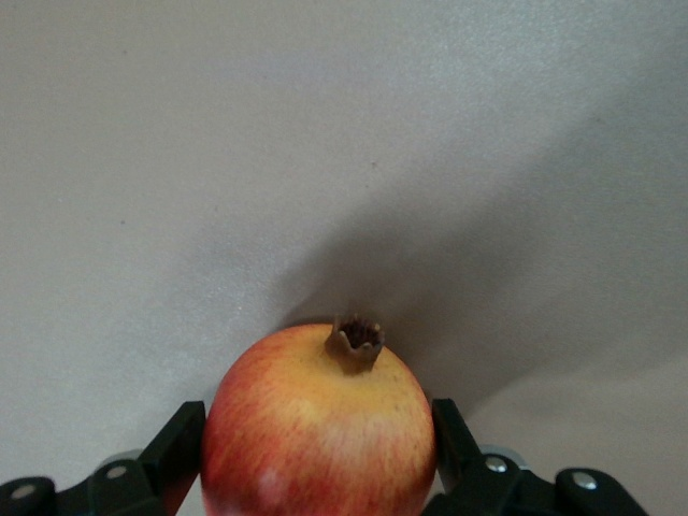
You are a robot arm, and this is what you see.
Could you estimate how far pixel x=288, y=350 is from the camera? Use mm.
roughly 134 millimetres

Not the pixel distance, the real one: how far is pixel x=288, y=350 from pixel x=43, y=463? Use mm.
roughly 164 millimetres

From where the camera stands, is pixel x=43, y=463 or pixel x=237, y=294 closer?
pixel x=237, y=294

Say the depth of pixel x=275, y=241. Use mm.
roughly 160 millimetres

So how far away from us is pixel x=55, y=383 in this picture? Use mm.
roughly 192 millimetres

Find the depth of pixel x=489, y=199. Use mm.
roughly 143 millimetres

